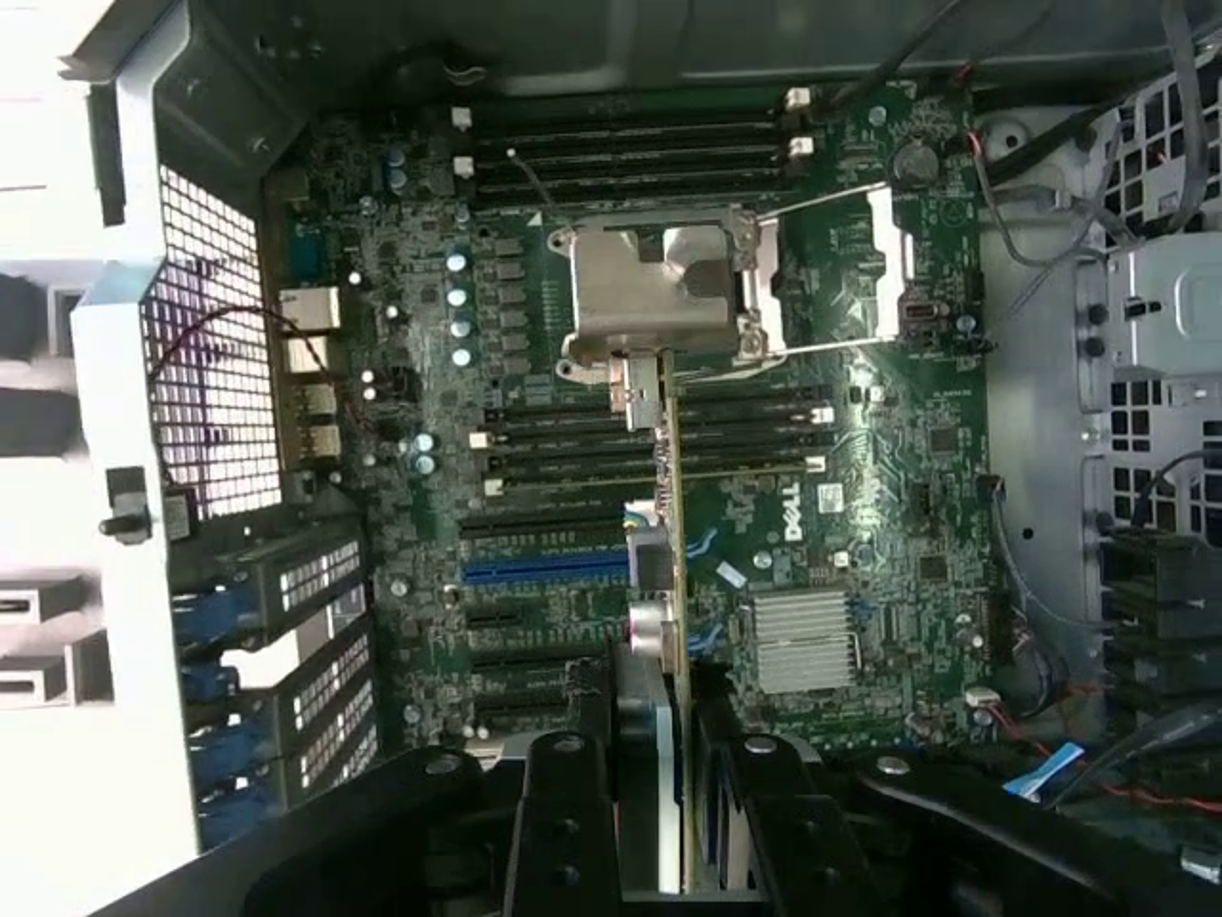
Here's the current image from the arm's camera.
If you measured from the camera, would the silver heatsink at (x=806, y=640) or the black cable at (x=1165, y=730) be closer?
The black cable

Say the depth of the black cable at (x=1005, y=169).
0.347 m

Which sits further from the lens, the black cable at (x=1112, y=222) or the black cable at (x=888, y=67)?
The black cable at (x=1112, y=222)

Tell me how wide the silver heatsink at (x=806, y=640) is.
0.045 m

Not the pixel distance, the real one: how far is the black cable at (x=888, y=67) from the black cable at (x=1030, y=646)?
0.260 m

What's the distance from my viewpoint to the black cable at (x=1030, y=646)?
0.348 m

